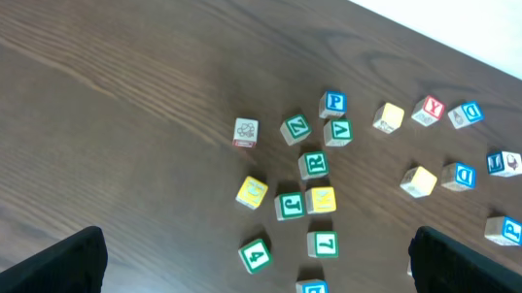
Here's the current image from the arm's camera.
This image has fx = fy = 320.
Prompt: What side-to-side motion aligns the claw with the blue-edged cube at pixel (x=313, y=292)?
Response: 6.8 centimeters right to line up with the blue-edged cube at pixel (x=313, y=292).

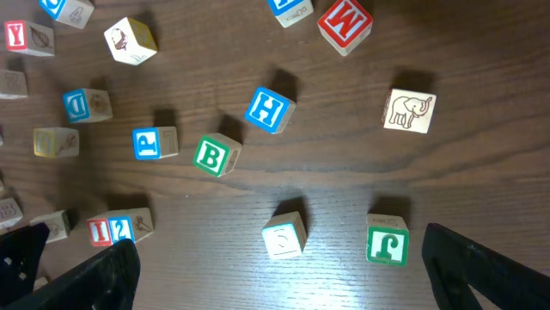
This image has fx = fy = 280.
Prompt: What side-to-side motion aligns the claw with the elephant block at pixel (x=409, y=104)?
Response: 9.8 centimeters right to line up with the elephant block at pixel (x=409, y=104).

